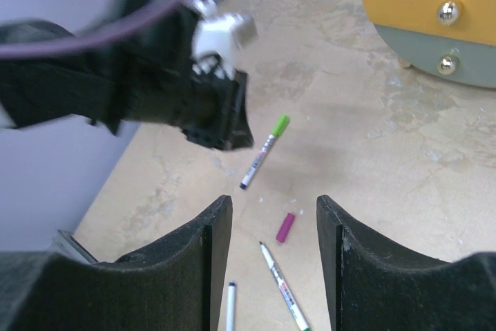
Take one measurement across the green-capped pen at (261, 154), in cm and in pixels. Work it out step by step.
Actual size ~ 14.1 cm
Endpoints: (240, 187), (287, 116)
Size in the image = sqrt((287 - 240)**2 + (187 - 116)**2) = 85 px
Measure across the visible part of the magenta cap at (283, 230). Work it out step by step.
Actual size ~ 4.2 cm
Endpoints: (279, 241), (292, 213)
Size in the image = sqrt((292 - 279)**2 + (241 - 213)**2) = 31 px
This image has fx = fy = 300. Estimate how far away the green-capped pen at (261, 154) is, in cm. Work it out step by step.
Distance from the camera = focal length * actual size / size in the image = 300 * 14.1 / 85 = 49.8 cm
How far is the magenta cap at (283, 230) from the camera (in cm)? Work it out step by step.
Distance from the camera = focal length * actual size / size in the image = 300 * 4.2 / 31 = 40.6 cm
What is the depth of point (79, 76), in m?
0.220
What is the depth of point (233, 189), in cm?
48.9
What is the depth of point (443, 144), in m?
0.369
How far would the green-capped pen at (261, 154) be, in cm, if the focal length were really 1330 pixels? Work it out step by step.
Distance from the camera = focal length * actual size / size in the image = 1330 * 14.1 / 85 = 220.6 cm
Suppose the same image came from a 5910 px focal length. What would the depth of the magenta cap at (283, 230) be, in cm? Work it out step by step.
Distance from the camera = focal length * actual size / size in the image = 5910 * 4.2 / 31 = 800.7 cm
